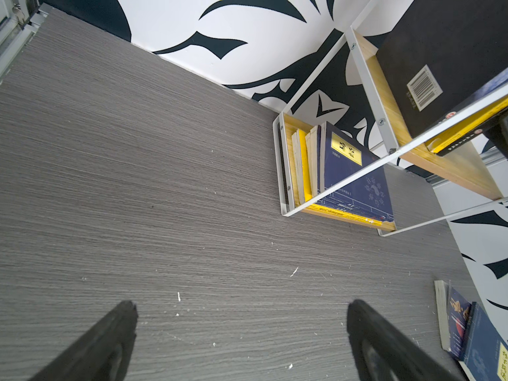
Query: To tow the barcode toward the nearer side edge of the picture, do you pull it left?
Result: No
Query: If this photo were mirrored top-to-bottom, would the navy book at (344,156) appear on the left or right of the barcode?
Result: Left
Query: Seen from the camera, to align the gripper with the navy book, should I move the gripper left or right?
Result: Right
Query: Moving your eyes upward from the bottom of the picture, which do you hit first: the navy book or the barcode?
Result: The navy book
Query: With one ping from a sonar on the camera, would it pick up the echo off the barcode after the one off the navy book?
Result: No
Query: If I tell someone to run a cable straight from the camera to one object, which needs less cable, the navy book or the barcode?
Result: The barcode
